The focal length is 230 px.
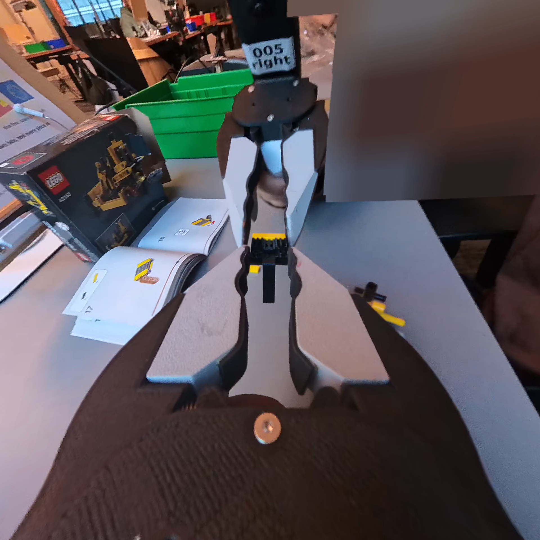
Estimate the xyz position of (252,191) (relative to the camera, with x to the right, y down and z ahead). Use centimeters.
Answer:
(-1.5, -6.6, 19.1)

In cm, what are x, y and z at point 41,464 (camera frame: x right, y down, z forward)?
(-15.9, 13.5, 15.7)

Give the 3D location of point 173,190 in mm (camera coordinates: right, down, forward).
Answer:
(-168, -138, 393)

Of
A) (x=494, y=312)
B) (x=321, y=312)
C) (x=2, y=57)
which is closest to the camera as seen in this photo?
(x=321, y=312)

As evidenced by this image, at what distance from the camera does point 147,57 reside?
8.902 ft

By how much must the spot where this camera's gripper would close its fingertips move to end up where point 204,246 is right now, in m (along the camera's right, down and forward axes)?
(-0.080, -0.014, 0.125)

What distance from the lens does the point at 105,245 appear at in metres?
0.270

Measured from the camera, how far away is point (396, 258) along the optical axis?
23.8 cm

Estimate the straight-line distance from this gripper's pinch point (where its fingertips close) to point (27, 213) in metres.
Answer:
0.272

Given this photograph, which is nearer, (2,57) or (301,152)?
(301,152)

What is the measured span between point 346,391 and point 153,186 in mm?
365

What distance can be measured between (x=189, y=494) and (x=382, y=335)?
6.6 centimetres

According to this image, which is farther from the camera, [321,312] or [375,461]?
[321,312]

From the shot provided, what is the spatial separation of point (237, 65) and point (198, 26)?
15.512 ft

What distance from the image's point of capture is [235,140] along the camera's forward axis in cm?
19.5

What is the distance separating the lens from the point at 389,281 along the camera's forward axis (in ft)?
0.722

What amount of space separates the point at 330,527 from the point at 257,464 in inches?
0.59

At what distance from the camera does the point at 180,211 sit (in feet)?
1.118

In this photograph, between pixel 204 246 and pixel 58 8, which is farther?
pixel 58 8

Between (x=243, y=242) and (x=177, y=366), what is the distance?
0.388 ft

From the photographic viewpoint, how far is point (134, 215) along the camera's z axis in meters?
0.307

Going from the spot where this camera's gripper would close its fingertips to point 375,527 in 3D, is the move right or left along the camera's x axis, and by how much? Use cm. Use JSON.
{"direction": "right", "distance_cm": 1.8}

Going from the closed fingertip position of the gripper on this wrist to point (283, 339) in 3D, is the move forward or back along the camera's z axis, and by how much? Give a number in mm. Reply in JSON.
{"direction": "forward", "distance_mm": 43}

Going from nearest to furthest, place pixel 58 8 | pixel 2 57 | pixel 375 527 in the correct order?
pixel 375 527
pixel 2 57
pixel 58 8

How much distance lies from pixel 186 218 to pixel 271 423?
320mm

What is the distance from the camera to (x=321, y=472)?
0.043 metres

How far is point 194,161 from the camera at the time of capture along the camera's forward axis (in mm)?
465
